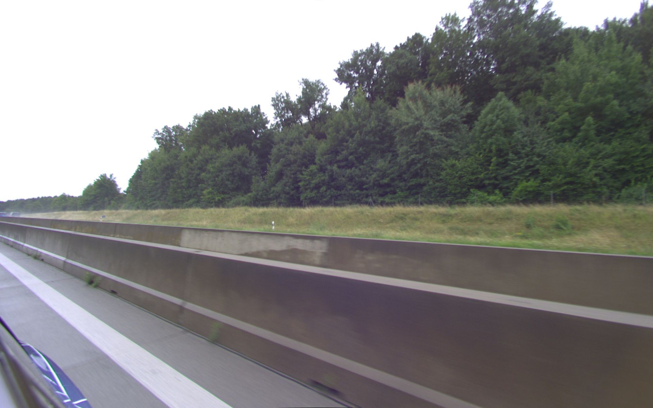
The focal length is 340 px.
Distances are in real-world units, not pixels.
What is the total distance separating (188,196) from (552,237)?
69857 mm

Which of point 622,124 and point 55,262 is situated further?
point 622,124

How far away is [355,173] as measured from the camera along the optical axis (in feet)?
146

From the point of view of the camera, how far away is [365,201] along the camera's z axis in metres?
42.8

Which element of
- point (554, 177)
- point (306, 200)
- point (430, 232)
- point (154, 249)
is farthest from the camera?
point (306, 200)

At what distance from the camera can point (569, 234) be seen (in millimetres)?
20836

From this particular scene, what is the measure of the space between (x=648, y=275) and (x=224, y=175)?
67541mm

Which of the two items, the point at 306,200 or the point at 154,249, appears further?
the point at 306,200

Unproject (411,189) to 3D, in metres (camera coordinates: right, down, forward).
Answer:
(11.62, -1.71, 44.00)

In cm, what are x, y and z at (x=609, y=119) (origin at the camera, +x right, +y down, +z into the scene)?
(2624, -740, 3095)

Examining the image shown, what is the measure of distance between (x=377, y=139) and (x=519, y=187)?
1906cm

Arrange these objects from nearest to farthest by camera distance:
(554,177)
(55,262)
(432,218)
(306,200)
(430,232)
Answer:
(55,262) < (430,232) < (432,218) < (554,177) < (306,200)

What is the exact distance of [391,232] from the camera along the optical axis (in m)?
28.7

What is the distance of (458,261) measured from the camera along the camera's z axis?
495 cm

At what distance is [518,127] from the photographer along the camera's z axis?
121 ft

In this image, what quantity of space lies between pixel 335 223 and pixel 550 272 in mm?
29807

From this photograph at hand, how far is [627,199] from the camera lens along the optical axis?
27.2 m

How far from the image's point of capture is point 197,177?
242ft

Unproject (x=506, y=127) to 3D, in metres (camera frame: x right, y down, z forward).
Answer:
(18.81, -7.45, 34.38)

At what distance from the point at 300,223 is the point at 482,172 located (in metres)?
19.5

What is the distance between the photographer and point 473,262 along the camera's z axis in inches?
191

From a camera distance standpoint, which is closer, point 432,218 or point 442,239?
point 442,239

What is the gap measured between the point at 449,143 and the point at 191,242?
36283mm
